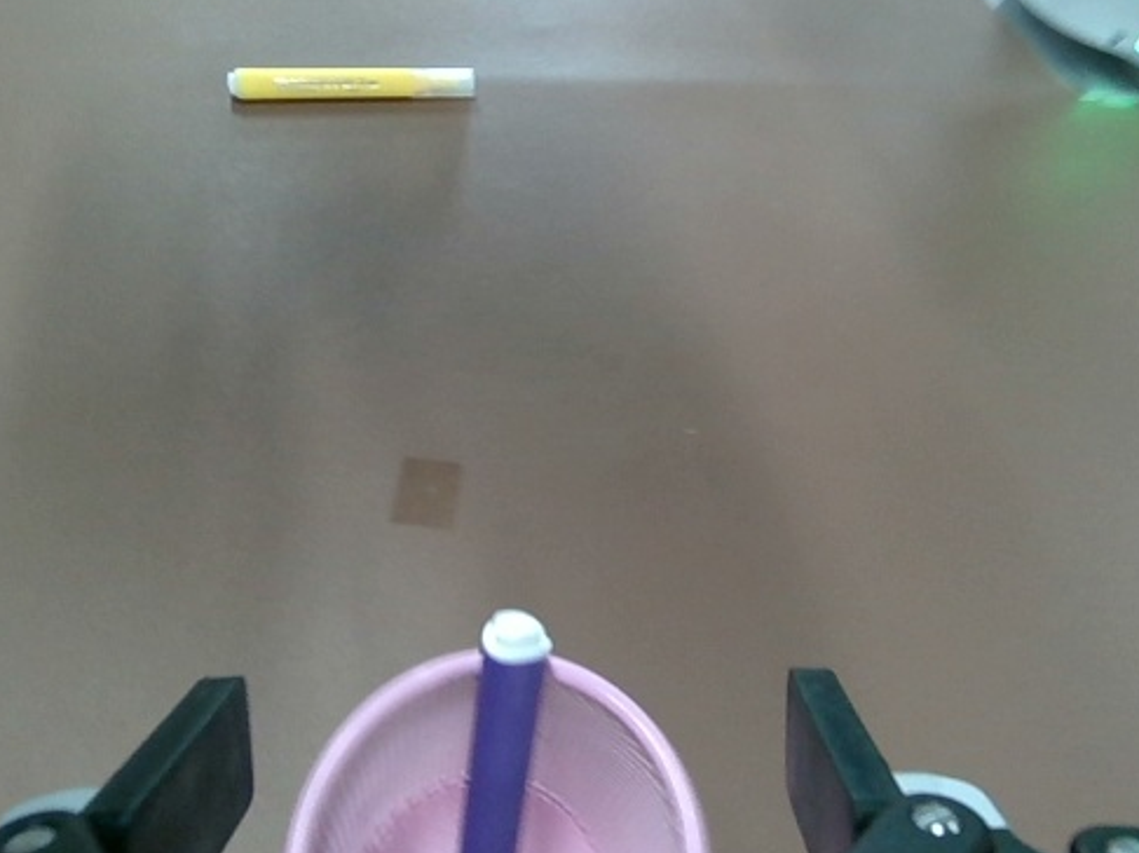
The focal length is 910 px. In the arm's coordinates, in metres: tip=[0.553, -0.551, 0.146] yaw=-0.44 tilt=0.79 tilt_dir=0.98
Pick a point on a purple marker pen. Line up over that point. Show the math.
Purple marker pen: pixel (505, 755)
Where the gripper would land: (517, 711)
Gap right in the picture ≈ -0.001 m
Gap up in the picture ≈ -0.005 m
Picture right, in the arm's axes = (cos(yaw), sin(yaw)) = (cos(-0.44), sin(-0.44)) = (0.905, -0.426)
Picture up, in the arm's axes = (-sin(yaw), cos(yaw)) = (0.426, 0.905)
Move = gap right × picture right + gap up × picture up = -0.001 × (0.905, -0.426) + (-0.005) × (0.426, 0.905) = (-0.003, -0.004) m
Goal = tip + move = (0.553, -0.551) + (-0.003, -0.004) = (0.550, -0.555) m
Length of the move = √((-0.003)² + (-0.004)²) = 0.005 m
Lined up before the move (within 0.02 m)? 0.005 < 0.02, so yes
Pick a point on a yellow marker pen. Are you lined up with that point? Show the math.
Yellow marker pen: pixel (350, 83)
Where the gripper would land: (517, 711)
Gap right in the picture ≈ -0.093 m
Gap up in the picture ≈ 0.381 m
Picture right, in the arm's axes = (cos(yaw), sin(yaw)) = (cos(-0.44), sin(-0.44)) = (0.905, -0.426)
Picture up, in the arm's axes = (-sin(yaw), cos(yaw)) = (0.426, 0.905)
Move = gap right × picture right + gap up × picture up = -0.093 × (0.905, -0.426) + 0.381 × (0.426, 0.905) = (0.078, 0.384) m
Goal = tip + move = (0.553, -0.551) + (0.078, 0.384) = (0.631, -0.167) m
Length of the move = √(0.078² + 0.384²) = 0.392 m
Lined up (within 0.02 m)? 0.392 ≥ 0.02, so no
